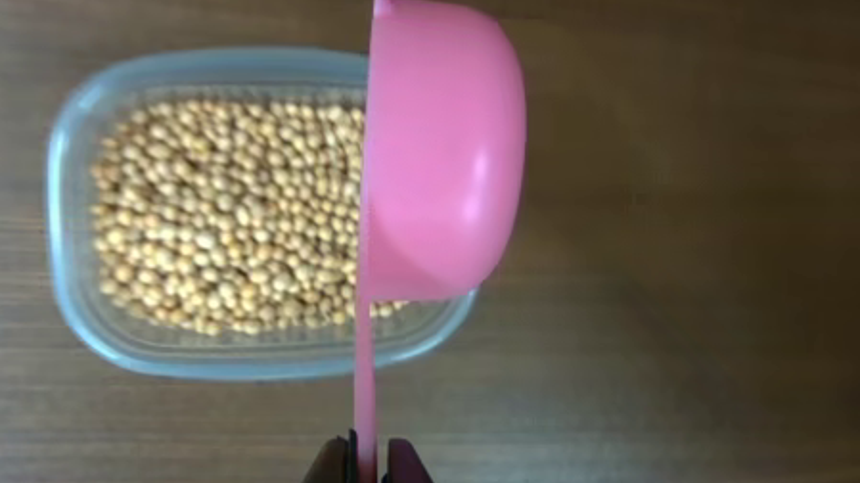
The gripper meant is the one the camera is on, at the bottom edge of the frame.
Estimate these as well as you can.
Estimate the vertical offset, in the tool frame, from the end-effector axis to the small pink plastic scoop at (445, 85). Up: 49 millimetres.
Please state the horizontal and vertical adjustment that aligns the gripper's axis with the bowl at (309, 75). Left: 23 millimetres and up: 31 millimetres.
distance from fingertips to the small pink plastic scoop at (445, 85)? 69 millimetres.
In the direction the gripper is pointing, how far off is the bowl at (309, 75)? 161 millimetres.
